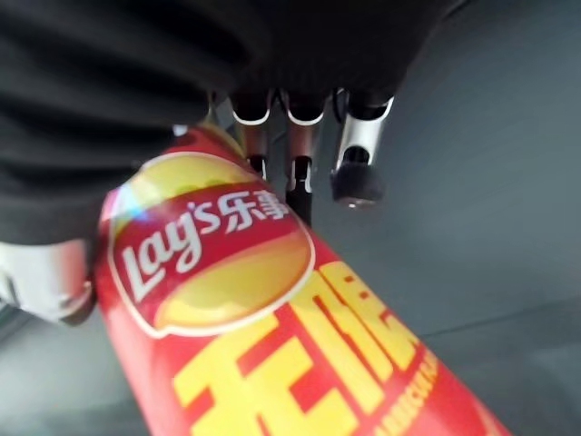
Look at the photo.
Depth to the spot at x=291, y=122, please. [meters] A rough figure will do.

I'd estimate 0.13 m.

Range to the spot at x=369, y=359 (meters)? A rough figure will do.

0.06 m from the camera.

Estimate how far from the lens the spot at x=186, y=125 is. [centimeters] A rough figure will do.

Somewhere near 6 cm.

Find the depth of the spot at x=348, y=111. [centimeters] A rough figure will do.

The camera is 11 cm from the spot at x=348, y=111.

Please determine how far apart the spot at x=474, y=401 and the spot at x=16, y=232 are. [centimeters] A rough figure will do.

11 cm

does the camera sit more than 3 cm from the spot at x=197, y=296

Yes

